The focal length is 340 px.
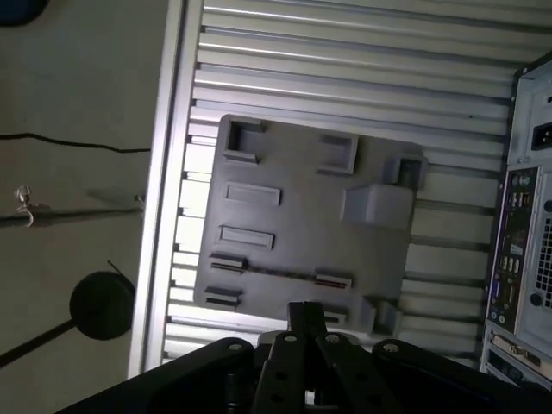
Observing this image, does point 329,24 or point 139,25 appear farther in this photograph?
point 139,25

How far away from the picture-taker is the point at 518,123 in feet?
1.15

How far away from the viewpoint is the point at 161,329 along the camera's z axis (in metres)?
0.37

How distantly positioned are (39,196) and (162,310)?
3.565ft

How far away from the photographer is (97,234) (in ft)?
3.86

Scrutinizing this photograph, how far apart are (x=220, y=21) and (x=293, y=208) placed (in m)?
0.22

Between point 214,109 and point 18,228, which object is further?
point 18,228

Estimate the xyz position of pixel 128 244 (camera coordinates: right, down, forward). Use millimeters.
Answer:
(-514, 117, 1175)

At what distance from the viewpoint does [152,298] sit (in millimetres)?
376

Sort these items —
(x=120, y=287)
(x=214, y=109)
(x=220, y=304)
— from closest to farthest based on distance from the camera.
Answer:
(x=220, y=304) → (x=214, y=109) → (x=120, y=287)

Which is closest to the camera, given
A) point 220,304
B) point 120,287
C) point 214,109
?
point 220,304

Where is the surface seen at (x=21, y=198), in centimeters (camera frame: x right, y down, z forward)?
(-34.1, -1.6, 45.0)

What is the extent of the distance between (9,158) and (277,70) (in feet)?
4.08

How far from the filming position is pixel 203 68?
14.56 inches

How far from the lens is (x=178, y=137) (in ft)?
1.21

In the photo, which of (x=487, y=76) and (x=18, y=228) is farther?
(x=18, y=228)

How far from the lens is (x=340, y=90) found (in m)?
0.36

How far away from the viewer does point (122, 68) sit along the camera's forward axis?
116.2 centimetres

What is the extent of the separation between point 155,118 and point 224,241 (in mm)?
153

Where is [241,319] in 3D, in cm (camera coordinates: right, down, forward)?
(-3.9, 11.9, 37.1)

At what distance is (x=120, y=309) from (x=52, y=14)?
3.422 feet

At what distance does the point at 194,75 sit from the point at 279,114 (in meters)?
0.10

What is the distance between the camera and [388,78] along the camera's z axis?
1.181 feet
